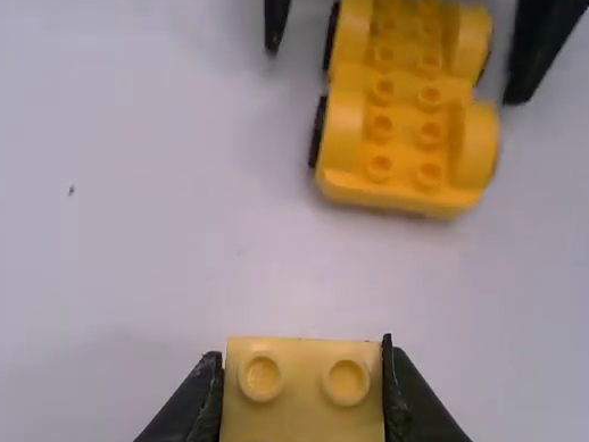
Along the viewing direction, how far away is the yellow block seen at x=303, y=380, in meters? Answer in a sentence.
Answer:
The yellow block seen at x=303, y=380 is at a depth of 0.087 m.
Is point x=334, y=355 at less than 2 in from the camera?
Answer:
no
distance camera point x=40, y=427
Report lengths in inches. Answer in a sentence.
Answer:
The estimated depth of point x=40, y=427 from the camera is 4.9 in.
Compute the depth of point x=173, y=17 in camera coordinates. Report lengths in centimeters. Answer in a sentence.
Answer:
Looking through the camera, point x=173, y=17 is about 19.1 cm away.
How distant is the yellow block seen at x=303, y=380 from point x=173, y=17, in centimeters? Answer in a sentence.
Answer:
Going straight from point x=173, y=17 to the yellow block seen at x=303, y=380 covers 16.8 cm.
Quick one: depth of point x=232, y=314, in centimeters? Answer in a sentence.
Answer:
The camera is separated from point x=232, y=314 by 14.1 cm.
